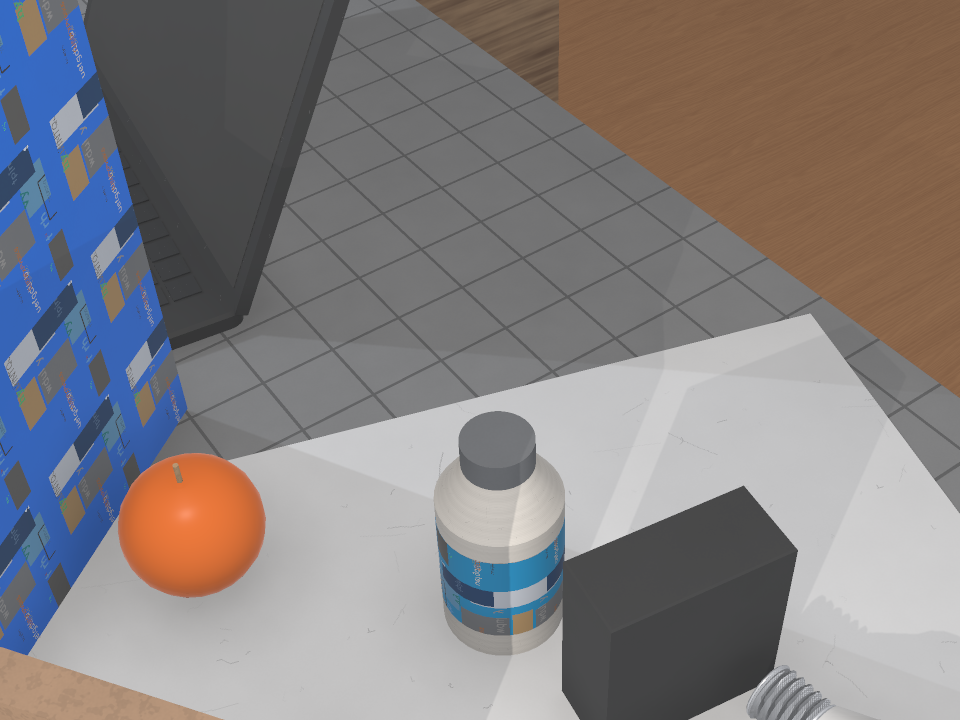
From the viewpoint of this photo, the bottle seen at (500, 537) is 52.7 cm away.
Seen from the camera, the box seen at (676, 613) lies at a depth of 49.3 cm.
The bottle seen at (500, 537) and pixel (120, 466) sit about 20.9 cm from each other.
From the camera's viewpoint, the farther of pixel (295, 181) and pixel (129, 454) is pixel (295, 181).
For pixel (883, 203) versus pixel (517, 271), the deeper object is pixel (883, 203).
